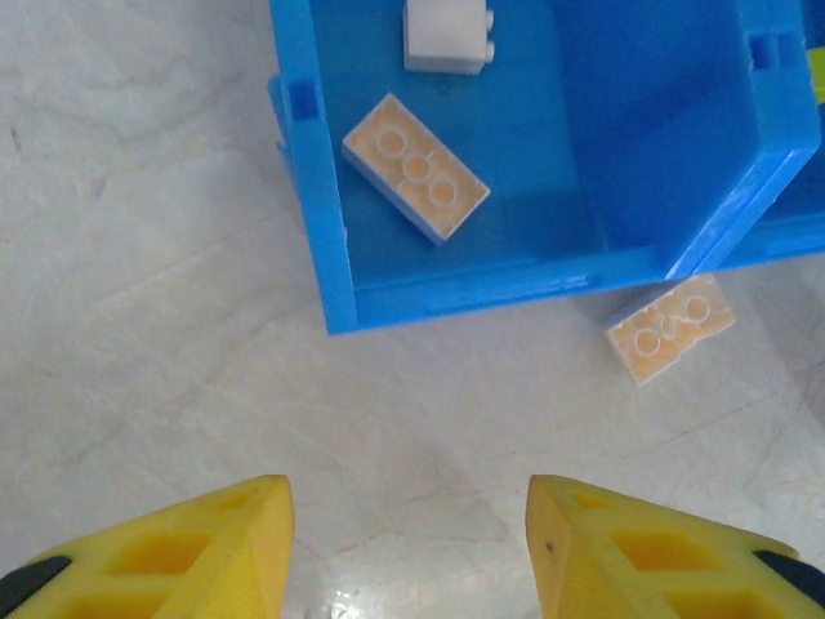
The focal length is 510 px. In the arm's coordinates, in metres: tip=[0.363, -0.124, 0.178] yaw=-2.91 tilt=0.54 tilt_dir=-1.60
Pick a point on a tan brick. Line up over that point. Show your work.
Tan brick: pixel (415, 168)
Where the gripper would land: (357, 405)
Error right in the picture ≈ 0.025 m
Error up in the picture ≈ 0.109 m
Picture right, in the arm's axes = (cos(yaw), sin(yaw)) = (cos(-2.91), sin(-2.91)) = (-0.973, -0.230)
Picture up, in the arm's axes = (-sin(yaw), cos(yaw)) = (0.230, -0.973)
Move = error right · picture right + error up · picture up = 0.025 · (-0.973, -0.230) + 0.109 · (0.230, -0.973) = (0.001, -0.112) m
Target = tip + move = (0.363, -0.124) + (0.001, -0.112) = (0.364, -0.236) m
Distance to move = √(0.001² + (-0.112)²) = 0.112 m
Already lined up (within 0.02 m)? 0.112 ≥ 0.02, so no
